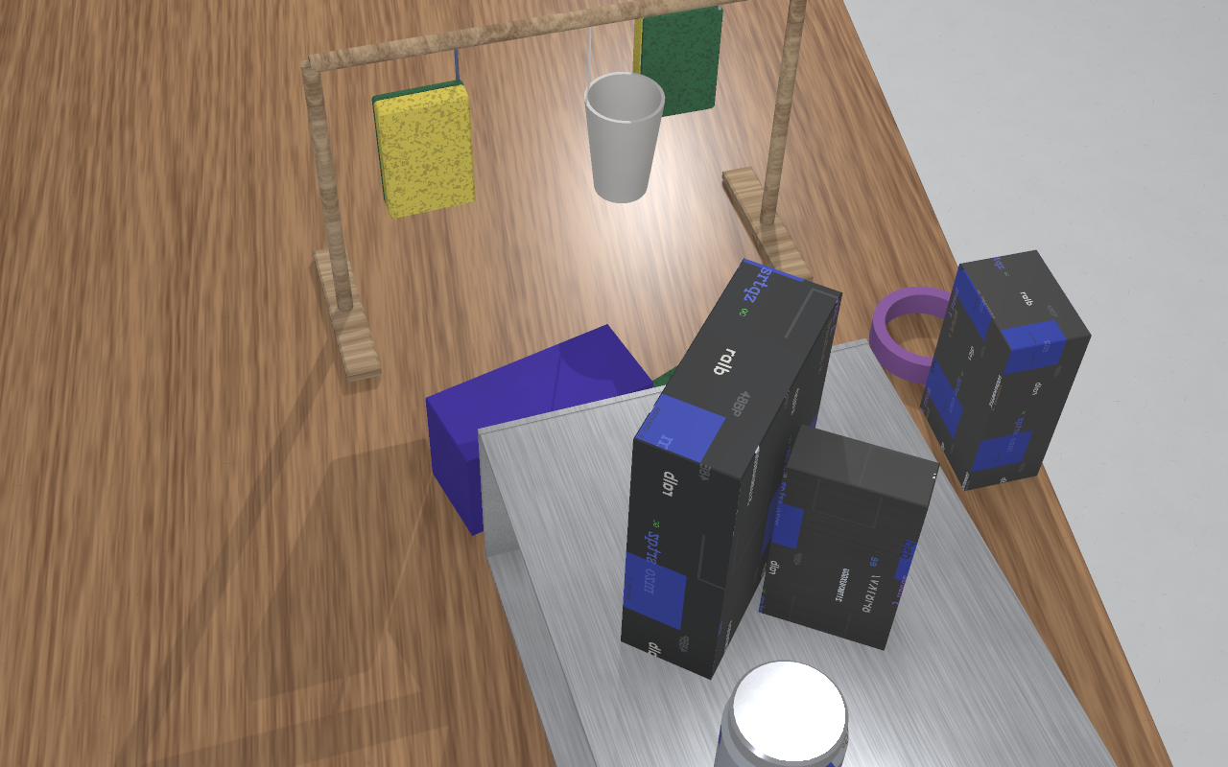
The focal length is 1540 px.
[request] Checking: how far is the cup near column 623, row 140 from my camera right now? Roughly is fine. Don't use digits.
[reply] four feet
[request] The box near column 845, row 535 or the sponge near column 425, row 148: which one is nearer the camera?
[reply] the box
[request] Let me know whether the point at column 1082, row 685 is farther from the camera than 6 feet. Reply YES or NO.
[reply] NO
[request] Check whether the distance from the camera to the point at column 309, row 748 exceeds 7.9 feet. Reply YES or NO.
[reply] NO
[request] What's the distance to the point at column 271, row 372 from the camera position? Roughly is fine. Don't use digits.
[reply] four feet
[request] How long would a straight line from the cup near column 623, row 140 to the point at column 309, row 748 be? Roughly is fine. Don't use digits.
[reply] two feet
